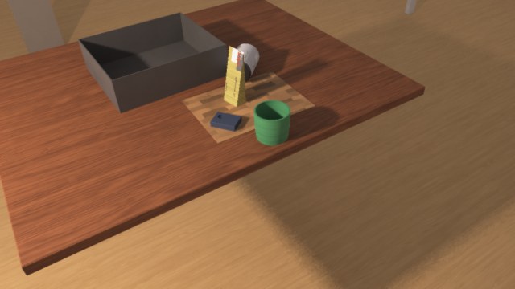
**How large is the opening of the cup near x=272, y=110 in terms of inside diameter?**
3 in.

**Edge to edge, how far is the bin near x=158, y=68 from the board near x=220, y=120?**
6 in.

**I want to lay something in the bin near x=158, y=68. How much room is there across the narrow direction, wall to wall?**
11 in.

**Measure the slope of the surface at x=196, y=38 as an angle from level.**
90 deg.

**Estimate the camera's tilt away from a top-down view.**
50 deg.

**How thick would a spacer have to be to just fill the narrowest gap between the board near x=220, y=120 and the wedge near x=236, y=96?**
2 in.

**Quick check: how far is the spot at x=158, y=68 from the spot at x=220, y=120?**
9 in.

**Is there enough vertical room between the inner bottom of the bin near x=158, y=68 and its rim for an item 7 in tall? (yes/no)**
No.

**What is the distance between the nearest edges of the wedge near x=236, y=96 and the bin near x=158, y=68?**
4 in.

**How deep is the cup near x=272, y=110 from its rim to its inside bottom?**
3 in.

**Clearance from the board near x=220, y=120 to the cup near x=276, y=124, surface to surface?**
2 in.

